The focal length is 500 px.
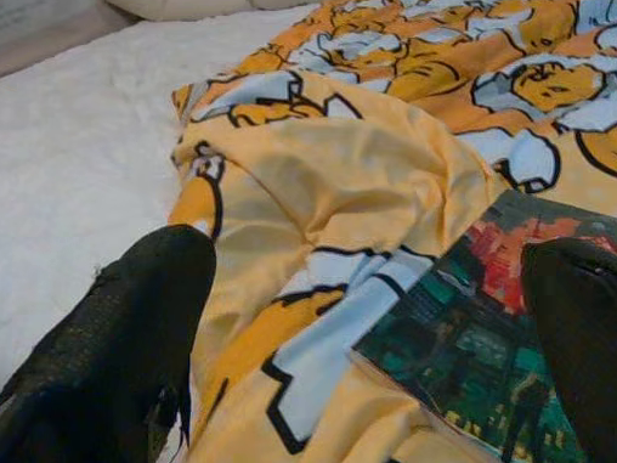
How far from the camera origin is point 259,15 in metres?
1.270

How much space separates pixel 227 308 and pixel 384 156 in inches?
7.11

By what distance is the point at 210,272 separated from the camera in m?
0.106

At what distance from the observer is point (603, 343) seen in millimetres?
73

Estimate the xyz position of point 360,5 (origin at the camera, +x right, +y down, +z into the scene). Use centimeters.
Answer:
(11.5, -50.4, 108.5)

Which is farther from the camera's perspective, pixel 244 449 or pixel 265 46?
pixel 265 46

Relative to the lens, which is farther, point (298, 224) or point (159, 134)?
point (159, 134)

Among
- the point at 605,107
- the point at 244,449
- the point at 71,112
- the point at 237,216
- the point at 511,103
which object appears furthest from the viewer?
the point at 71,112

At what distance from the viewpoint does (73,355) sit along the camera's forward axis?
6.3cm

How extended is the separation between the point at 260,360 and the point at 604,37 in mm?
687

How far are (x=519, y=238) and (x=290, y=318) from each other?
171 millimetres

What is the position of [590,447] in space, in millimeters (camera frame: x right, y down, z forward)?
(44, 34, 76)

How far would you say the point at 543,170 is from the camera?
1.384ft

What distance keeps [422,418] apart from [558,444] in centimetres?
6.6

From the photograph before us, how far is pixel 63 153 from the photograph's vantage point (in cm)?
72.6

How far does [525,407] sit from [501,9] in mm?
843

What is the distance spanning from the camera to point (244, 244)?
36.0 centimetres

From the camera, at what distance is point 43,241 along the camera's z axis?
537mm

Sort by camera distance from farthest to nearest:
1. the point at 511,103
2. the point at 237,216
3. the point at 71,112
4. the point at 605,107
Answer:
the point at 71,112
the point at 511,103
the point at 605,107
the point at 237,216

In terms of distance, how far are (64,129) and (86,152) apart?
144 mm

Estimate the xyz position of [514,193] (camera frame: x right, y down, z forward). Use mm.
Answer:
(162, -30, 384)

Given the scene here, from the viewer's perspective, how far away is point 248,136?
1.327 ft

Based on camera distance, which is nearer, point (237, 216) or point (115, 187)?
point (237, 216)
